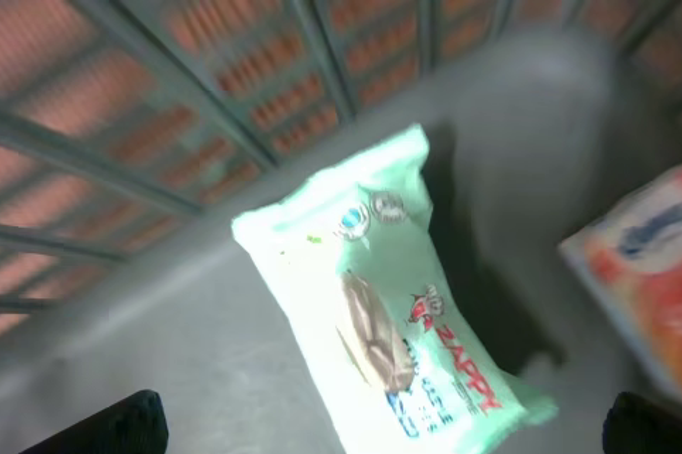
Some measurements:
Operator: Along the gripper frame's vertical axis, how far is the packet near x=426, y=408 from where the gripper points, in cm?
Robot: down 3.9
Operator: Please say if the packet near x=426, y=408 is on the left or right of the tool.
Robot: right
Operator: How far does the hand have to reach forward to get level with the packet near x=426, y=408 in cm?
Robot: 4.2
